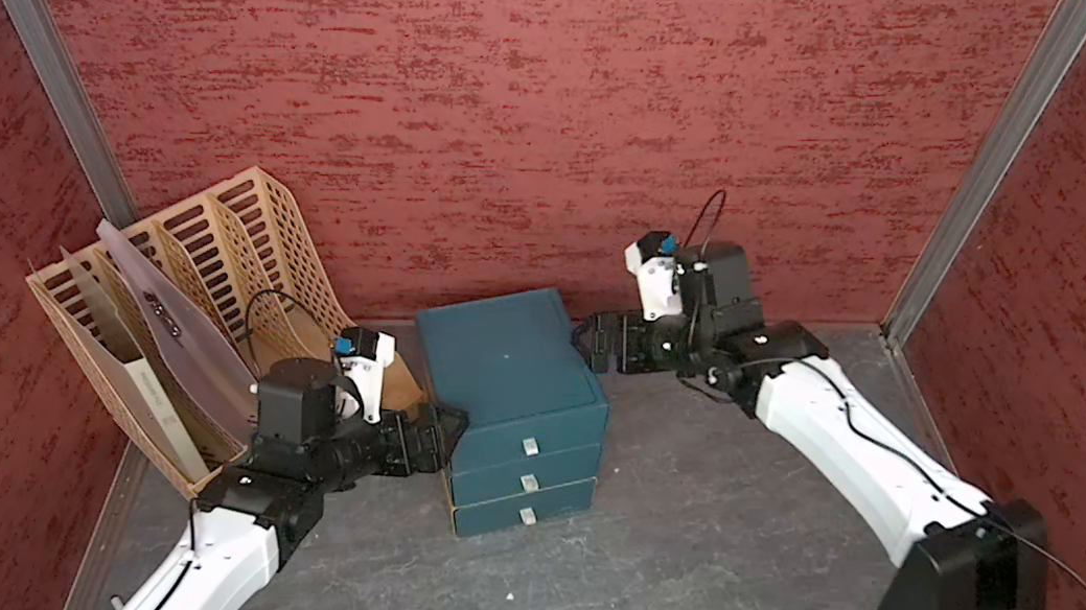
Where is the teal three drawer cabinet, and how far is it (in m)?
(527, 450), 0.850 m
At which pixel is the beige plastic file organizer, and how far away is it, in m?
(178, 327), 1.071 m
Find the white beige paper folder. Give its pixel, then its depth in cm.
(128, 350), 78.6 cm
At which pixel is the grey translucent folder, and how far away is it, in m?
(222, 382), 1.148 m
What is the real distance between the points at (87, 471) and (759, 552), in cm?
90.7
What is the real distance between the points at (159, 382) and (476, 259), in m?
0.53
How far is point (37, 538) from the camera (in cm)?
92.3
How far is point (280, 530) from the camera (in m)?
0.59
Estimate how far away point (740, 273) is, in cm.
67.5
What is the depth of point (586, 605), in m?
0.93
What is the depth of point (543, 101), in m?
0.97
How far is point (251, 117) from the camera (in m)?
0.99
